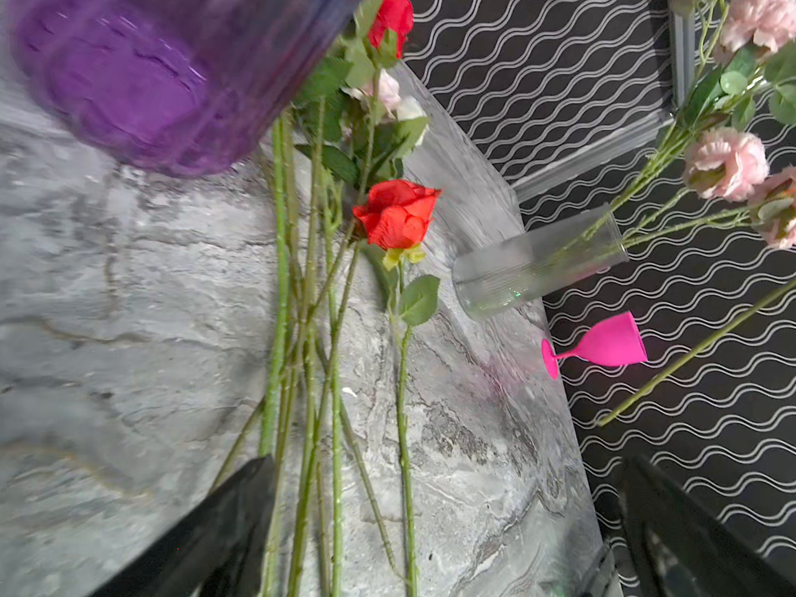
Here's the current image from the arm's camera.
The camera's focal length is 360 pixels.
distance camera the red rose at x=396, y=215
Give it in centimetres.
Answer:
Approx. 29 centimeters
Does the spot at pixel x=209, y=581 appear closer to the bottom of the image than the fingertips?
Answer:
Yes
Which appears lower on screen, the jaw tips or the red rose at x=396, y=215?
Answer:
The jaw tips
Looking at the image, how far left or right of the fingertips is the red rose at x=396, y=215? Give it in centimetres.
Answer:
Left: 4 centimeters
